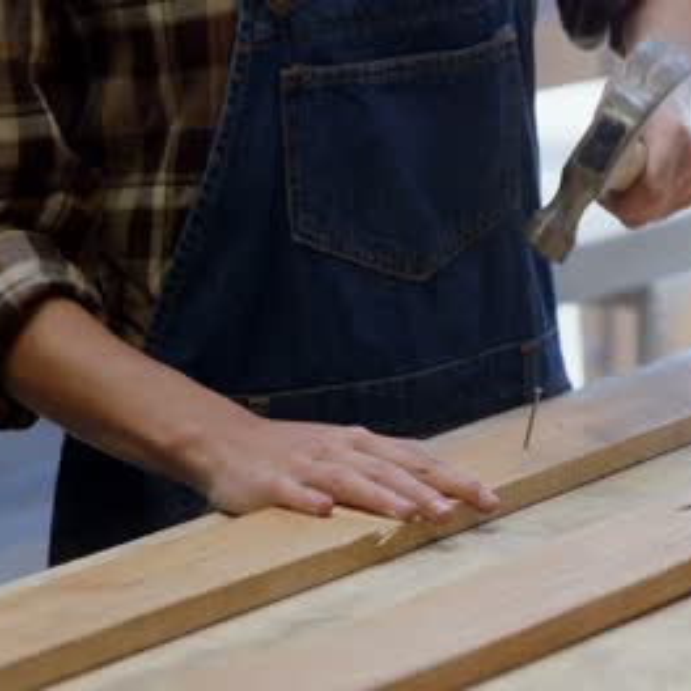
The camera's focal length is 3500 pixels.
### Report the point-to-point distance between the hammer located at (611, 145) and the apron pocket located at (407, 155). I need it in meters. Round it.
About 0.2m

### For a 0.2m opening, is the apron pocket narrow enough? Return a boolean.
True

### Could you estimate how far the hammer is from the camera in meters? Round it.
About 2.0m

